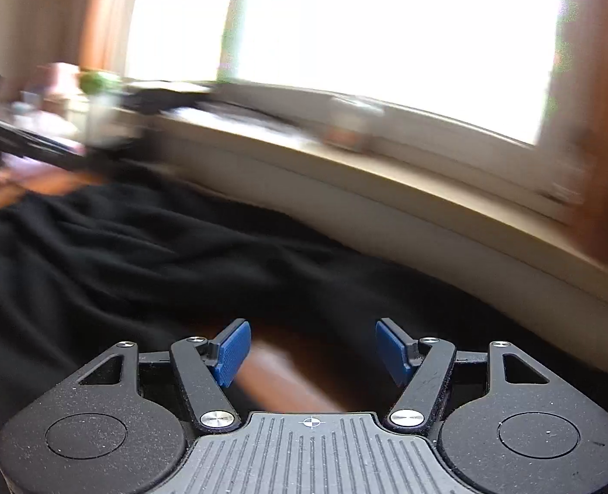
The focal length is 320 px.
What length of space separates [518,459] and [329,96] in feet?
1.693

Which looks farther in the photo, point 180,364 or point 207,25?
point 207,25

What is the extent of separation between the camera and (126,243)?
292 millimetres

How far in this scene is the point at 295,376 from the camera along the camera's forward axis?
0.725 ft

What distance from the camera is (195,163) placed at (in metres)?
0.539

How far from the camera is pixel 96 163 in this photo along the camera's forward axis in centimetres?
54.4

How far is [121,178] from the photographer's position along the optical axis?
0.480 metres

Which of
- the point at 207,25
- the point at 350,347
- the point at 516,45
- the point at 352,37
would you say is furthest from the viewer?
the point at 207,25

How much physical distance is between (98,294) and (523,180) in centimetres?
48.6

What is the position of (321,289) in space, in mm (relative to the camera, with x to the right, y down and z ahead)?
(13, 33, 249)

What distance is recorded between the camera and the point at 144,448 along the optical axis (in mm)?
44

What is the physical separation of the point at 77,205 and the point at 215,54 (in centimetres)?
46.6

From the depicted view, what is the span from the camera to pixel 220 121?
1.699ft

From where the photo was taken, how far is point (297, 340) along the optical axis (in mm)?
253

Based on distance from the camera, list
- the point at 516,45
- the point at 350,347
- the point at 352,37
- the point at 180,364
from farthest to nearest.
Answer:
the point at 352,37
the point at 516,45
the point at 350,347
the point at 180,364

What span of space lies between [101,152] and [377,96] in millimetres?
534

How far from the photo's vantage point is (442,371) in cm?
7.0

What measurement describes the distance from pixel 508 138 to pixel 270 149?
0.325m

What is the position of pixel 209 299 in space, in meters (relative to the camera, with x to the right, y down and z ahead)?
(-0.077, 0.042, 0.252)

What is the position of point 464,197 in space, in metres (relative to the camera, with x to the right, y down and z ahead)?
(0.176, -0.054, 0.319)

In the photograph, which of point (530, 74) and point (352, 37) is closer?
point (530, 74)

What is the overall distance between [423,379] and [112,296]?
0.828ft

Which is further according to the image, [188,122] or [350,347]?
[188,122]
